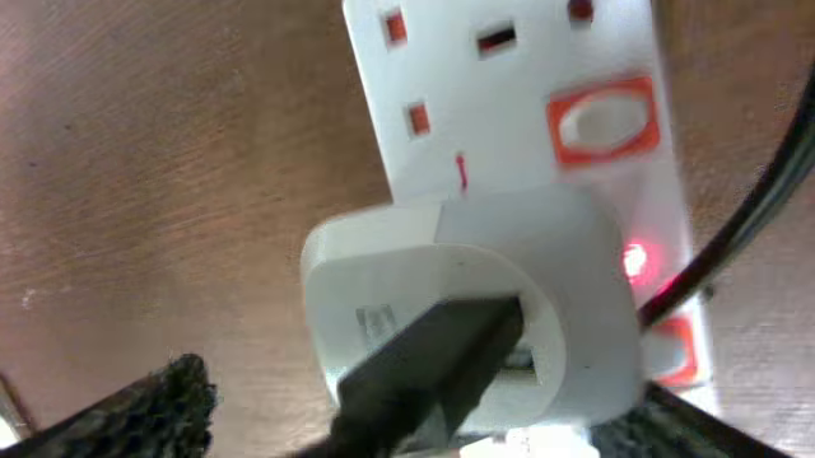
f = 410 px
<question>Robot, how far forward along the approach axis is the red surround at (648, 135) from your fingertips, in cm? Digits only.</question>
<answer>1.6</answer>
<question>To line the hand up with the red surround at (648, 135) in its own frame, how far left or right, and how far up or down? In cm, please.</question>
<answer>right 5.2, up 5.3</answer>
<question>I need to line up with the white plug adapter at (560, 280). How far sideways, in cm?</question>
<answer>right 2.5</answer>
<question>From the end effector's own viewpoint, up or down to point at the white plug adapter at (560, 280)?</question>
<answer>up</answer>
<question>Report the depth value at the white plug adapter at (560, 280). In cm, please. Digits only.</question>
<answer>6.5</answer>
